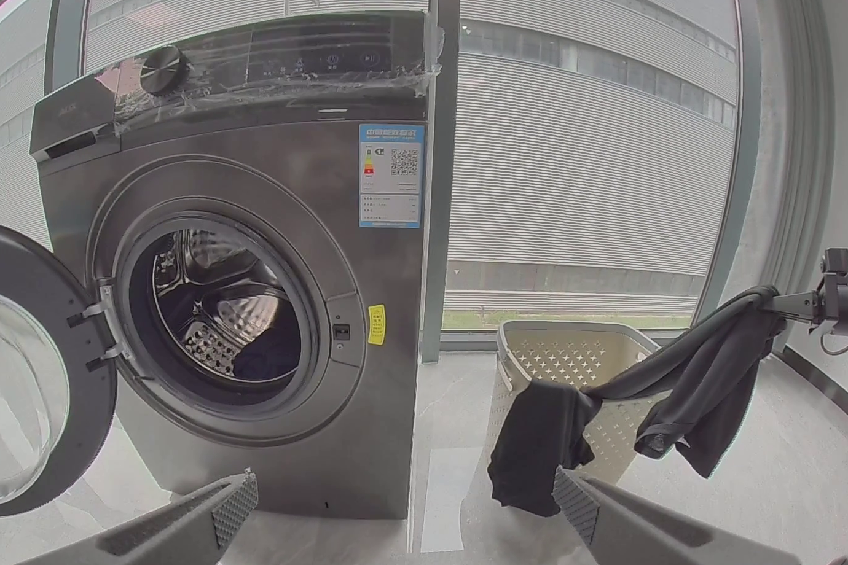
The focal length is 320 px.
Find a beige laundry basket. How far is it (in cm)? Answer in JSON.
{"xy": [581, 355], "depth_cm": 74.0}
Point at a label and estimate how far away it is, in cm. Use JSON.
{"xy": [389, 151], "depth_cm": 30.8}
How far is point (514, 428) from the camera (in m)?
0.532
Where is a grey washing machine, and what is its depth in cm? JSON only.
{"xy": [233, 181], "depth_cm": 32.3}
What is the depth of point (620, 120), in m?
0.940
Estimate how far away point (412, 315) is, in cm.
39.2
